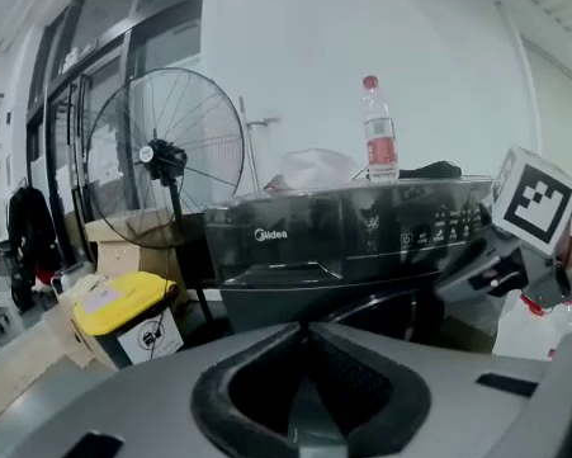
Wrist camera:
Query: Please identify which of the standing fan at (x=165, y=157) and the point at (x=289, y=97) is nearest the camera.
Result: the standing fan at (x=165, y=157)
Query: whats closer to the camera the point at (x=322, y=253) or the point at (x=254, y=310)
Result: the point at (x=322, y=253)
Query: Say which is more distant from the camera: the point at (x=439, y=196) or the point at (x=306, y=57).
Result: the point at (x=306, y=57)
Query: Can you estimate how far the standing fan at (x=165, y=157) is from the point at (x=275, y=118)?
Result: approximately 56 centimetres
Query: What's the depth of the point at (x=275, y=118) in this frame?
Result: approximately 90 centimetres
